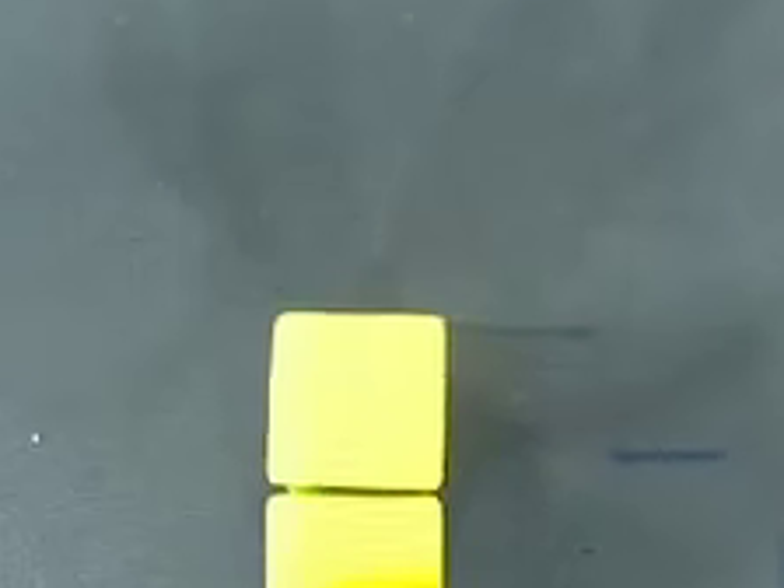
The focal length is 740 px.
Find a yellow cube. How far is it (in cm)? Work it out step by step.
Position in the image: (355, 383)
Opposite edges: (269, 398), (444, 405)
Span in the image = √((444 − 269)² + (405 − 398)²) = 175 px
True span ≈ 3.0 cm
Depth = focal length × true span / span in the image = 740 × 3.0 / 175 = 12.7 cm
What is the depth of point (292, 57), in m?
0.224
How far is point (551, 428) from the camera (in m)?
0.213
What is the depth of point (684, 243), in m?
0.215
